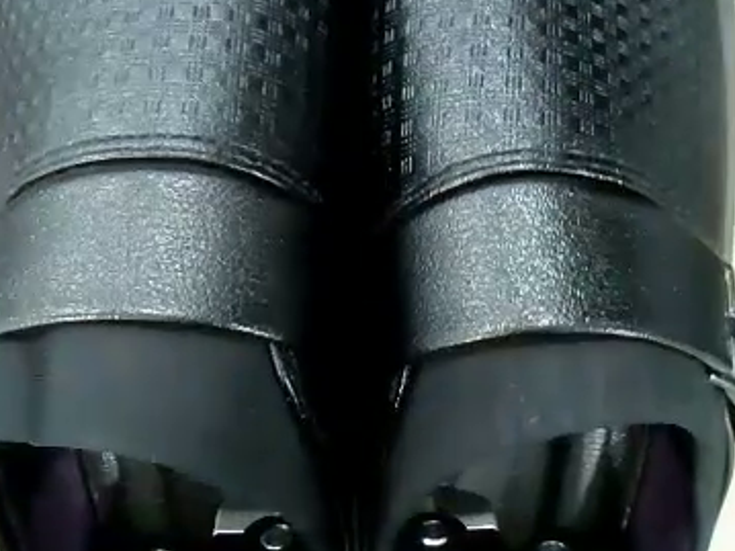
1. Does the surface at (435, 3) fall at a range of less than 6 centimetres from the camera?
No.
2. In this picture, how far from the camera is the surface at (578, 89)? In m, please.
Roughly 0.114 metres from the viewpoint.
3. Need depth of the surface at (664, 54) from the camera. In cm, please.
Estimated at 11.9 centimetres.
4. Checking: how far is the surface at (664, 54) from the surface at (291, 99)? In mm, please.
65 millimetres or so.
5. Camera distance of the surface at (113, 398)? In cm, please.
Around 9.9 centimetres.
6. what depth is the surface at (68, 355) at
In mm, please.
It's roughly 101 millimetres from the lens.
